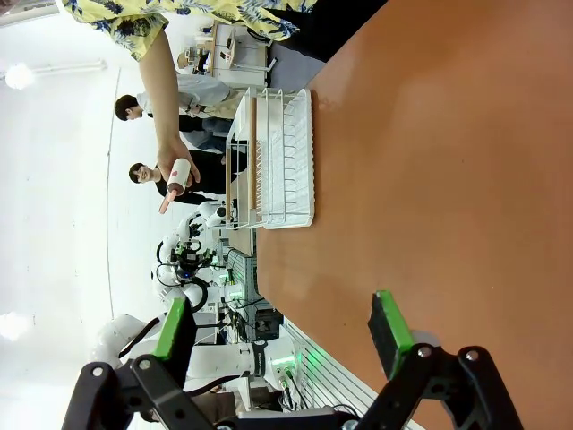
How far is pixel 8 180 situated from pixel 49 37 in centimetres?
208.8

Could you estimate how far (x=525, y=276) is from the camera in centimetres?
23.1

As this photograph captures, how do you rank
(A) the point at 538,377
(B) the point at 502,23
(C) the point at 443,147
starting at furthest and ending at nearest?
1. (C) the point at 443,147
2. (B) the point at 502,23
3. (A) the point at 538,377

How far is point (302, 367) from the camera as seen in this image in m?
0.993

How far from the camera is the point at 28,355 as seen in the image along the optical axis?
331.1cm

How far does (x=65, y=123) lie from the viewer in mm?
3692

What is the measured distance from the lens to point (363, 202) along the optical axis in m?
0.513

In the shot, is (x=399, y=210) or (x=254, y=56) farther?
(x=254, y=56)

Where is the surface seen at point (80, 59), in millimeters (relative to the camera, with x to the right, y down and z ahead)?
(-3014, -2354, 3619)

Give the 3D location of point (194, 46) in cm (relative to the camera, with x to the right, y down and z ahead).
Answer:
(-118.3, -224.2, 362.3)

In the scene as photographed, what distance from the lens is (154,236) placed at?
4076 mm

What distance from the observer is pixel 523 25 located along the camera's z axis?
20.3 centimetres

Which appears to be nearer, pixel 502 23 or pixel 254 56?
pixel 502 23

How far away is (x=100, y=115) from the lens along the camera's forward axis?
3868 millimetres

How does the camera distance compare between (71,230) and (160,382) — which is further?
(71,230)

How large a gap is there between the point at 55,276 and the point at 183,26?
3.703m

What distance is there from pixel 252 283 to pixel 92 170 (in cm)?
309.9

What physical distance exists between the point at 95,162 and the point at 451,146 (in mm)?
4550

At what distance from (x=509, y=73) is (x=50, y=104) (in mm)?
5209

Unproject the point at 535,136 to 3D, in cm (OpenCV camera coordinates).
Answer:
(21.7, -7.4, 21.7)

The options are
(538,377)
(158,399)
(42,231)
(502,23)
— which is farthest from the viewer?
(42,231)

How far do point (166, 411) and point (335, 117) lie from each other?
60.0 centimetres

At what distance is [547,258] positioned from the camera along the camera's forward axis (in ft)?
0.687
